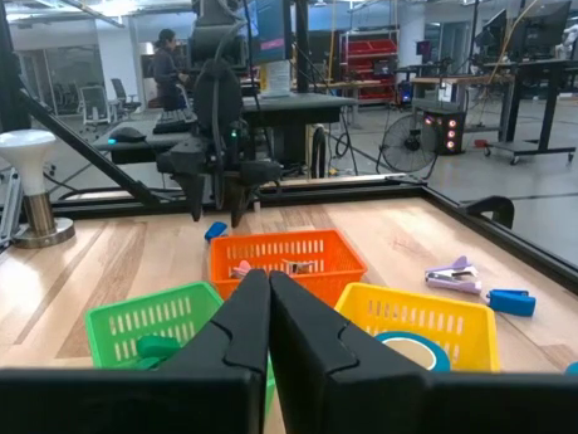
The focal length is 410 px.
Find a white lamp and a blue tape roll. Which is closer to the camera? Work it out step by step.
White lamp: pixel (20, 146), depth ≈ 59.6 cm
Blue tape roll: pixel (406, 336), depth ≈ 33.6 cm
Depths: 33.6 < 59.6
Closer: blue tape roll
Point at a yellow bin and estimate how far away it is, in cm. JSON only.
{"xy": [456, 322], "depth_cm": 32.8}
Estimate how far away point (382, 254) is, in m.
0.546
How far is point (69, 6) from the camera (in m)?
3.846
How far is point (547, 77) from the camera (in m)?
3.339
